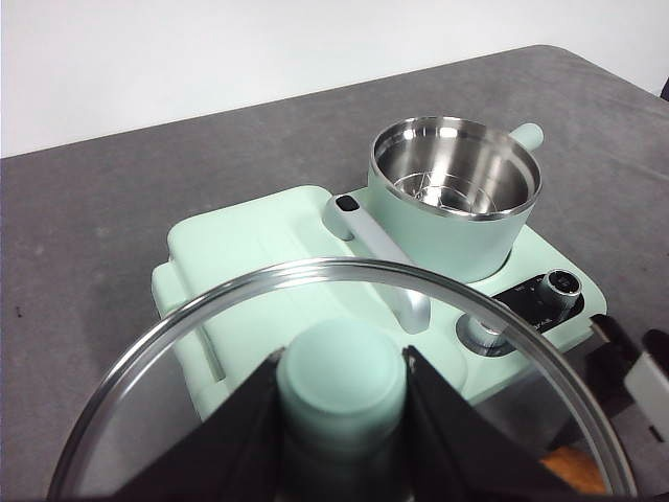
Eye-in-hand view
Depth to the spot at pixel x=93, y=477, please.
About 5.1 in.
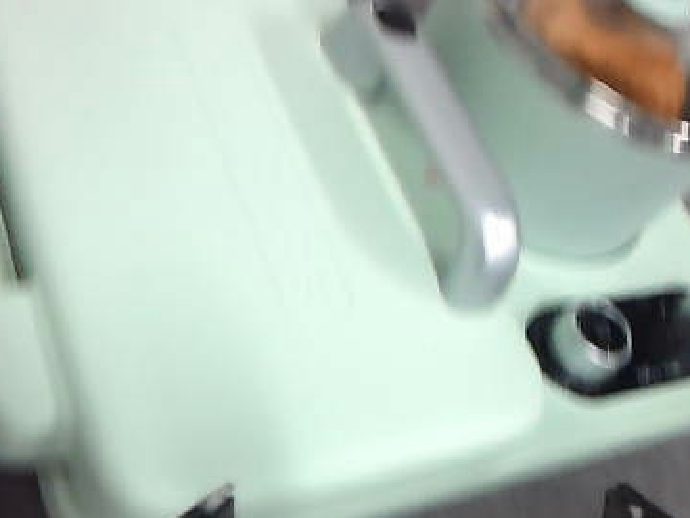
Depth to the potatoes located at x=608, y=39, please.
About 15.1 in.
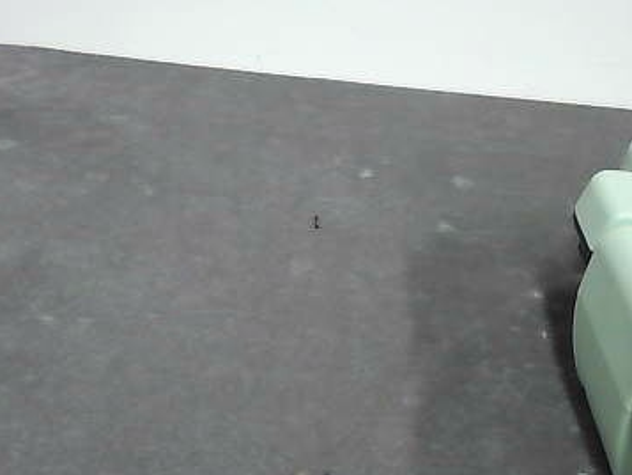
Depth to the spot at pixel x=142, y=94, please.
About 24.9 in.
